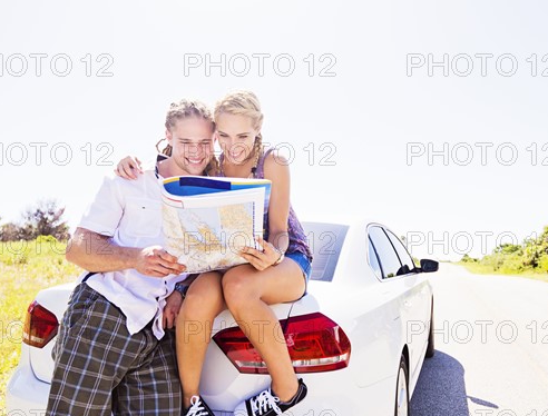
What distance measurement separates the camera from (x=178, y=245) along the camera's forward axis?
184 centimetres

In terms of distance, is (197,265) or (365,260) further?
(365,260)

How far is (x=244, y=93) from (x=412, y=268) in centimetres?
270

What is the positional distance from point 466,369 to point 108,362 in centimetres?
464

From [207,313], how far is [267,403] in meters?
0.43

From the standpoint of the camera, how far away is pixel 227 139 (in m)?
2.22

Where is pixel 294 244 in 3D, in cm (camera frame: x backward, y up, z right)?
(-229, -17, 10)

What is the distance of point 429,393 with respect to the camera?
4448mm

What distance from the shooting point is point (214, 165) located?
2.33 metres

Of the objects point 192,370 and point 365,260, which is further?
point 365,260

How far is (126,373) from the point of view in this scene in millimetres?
1952

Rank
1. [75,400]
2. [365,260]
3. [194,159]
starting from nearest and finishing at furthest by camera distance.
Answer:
[75,400], [194,159], [365,260]

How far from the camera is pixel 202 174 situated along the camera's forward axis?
2232mm

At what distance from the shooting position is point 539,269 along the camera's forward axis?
34624 millimetres

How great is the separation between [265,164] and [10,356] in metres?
4.31

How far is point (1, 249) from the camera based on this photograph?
15394 millimetres

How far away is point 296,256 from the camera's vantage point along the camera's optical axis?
2.23m

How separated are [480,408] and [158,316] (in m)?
3.30

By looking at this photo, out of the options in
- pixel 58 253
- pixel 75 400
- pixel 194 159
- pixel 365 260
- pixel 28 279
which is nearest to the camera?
pixel 75 400

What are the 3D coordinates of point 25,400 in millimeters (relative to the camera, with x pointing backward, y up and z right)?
(-2207, -856, -1101)

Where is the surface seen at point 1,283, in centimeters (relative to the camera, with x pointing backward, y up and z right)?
(-1001, -150, -543)

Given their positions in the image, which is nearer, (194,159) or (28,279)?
(194,159)

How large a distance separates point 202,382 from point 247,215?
2.43 feet
